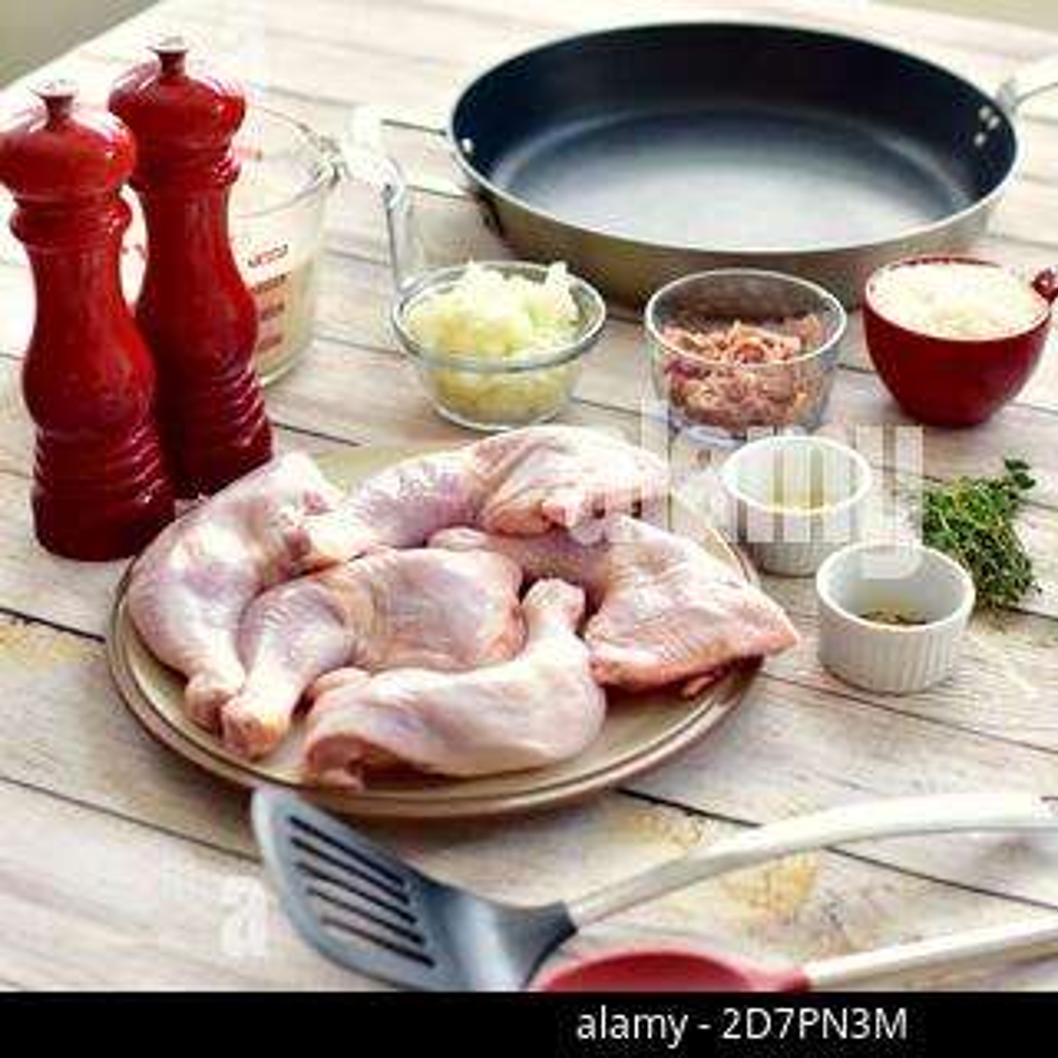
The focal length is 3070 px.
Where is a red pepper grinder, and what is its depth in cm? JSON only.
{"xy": [193, 269], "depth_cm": 137.4}
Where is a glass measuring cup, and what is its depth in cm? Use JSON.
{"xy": [272, 229], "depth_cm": 147.5}
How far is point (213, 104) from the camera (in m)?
1.335
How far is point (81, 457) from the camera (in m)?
1.356
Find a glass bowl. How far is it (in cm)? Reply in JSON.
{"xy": [497, 378], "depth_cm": 146.3}
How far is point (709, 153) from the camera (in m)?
1.700
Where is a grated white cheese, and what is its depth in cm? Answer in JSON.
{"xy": [957, 299], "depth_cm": 148.7}
